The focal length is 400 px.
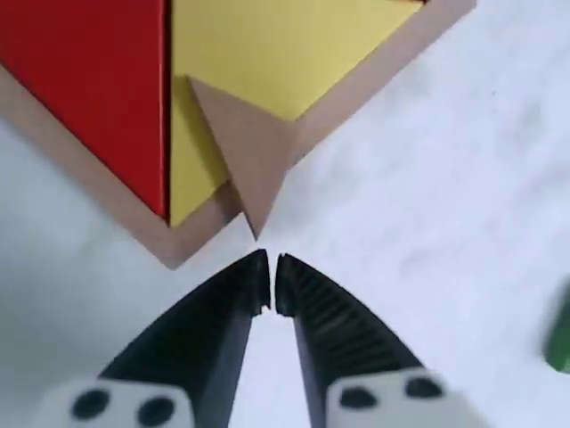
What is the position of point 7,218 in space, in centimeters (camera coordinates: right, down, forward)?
(-9.0, 0.1, 12.6)

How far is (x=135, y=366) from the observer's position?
0.09m

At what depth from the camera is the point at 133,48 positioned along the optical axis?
0.11 metres

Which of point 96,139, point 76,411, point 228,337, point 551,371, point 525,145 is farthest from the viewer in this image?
point 551,371

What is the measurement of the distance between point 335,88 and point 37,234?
0.10 metres

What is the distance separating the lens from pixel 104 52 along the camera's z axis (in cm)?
11.2

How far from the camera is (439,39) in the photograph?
0.13 metres

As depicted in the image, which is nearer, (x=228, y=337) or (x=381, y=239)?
(x=228, y=337)

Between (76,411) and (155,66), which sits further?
(155,66)

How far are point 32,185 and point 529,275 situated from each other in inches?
6.79

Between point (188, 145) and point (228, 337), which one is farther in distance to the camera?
point (188, 145)

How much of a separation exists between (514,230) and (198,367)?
118 millimetres

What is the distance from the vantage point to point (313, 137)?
122 millimetres

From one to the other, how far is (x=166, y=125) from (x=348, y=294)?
0.07 m

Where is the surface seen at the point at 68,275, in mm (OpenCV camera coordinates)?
(-74, 20, 132)

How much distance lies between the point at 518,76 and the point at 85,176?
5.52 inches

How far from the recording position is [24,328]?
13.4 centimetres

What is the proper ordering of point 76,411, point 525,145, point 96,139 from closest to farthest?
point 76,411 < point 96,139 < point 525,145

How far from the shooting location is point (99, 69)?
0.370 ft

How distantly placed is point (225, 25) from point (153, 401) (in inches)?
3.75

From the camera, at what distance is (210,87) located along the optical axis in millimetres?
115

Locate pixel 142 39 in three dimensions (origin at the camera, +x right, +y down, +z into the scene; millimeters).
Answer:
(-42, -48, 112)

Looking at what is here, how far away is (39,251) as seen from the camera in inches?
5.09
